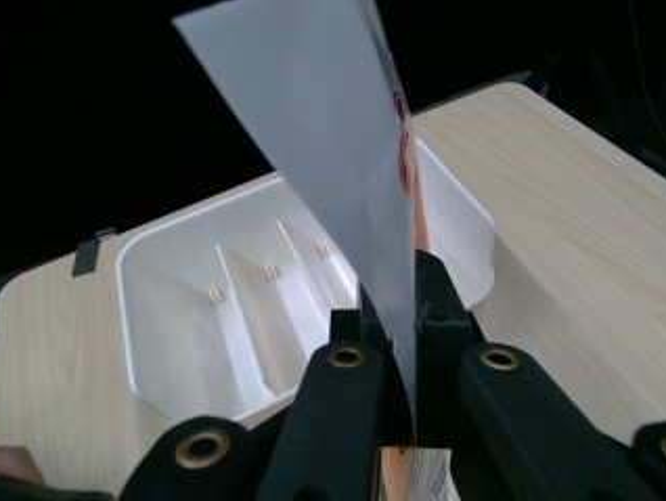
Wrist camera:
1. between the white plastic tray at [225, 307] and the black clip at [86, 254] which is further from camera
black clip
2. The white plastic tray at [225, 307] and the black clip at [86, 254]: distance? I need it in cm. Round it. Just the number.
18
